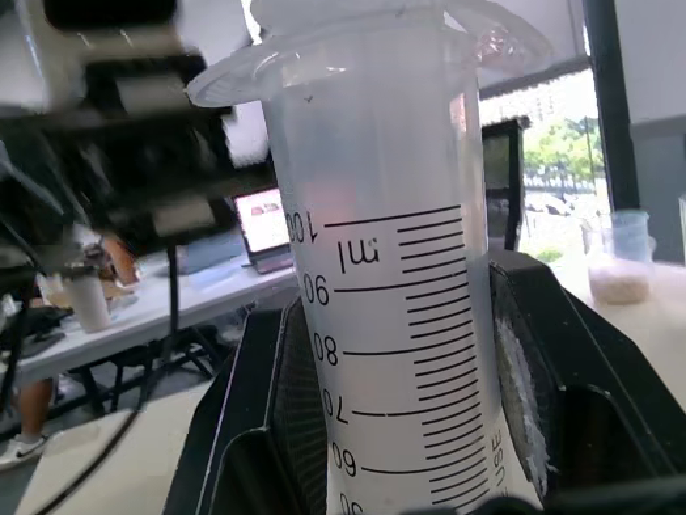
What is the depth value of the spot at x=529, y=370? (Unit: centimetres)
6.9 centimetres.

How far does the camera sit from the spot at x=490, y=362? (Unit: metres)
Depth: 0.085 metres.

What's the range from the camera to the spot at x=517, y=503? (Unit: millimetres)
It's about 55 millimetres away.

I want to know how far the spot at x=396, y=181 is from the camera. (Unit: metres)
0.074 metres from the camera.

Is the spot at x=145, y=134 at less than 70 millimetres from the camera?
no

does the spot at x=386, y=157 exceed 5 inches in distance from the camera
no

